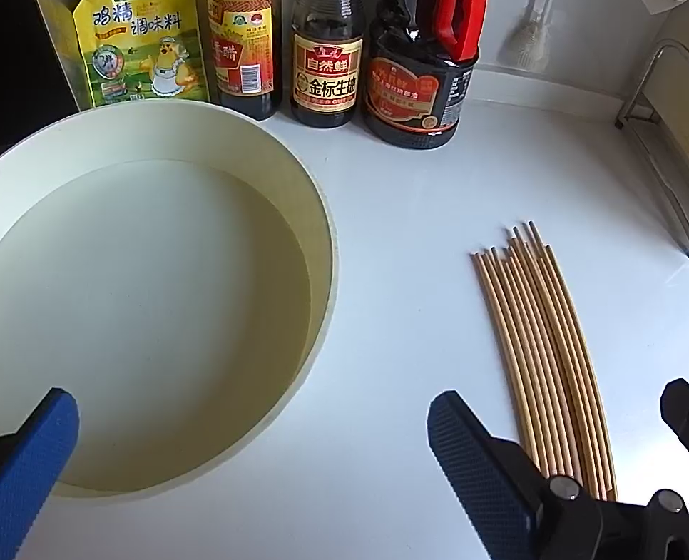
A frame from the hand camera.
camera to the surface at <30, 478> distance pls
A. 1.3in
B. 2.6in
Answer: B. 2.6in
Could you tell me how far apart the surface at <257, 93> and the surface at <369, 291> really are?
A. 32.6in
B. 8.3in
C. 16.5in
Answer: B. 8.3in
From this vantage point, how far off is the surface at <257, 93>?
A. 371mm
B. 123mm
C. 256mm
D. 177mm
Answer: A. 371mm
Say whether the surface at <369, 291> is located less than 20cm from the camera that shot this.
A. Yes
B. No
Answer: B. No
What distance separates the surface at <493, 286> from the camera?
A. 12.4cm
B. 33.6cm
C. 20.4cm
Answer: B. 33.6cm
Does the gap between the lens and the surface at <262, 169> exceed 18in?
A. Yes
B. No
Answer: B. No
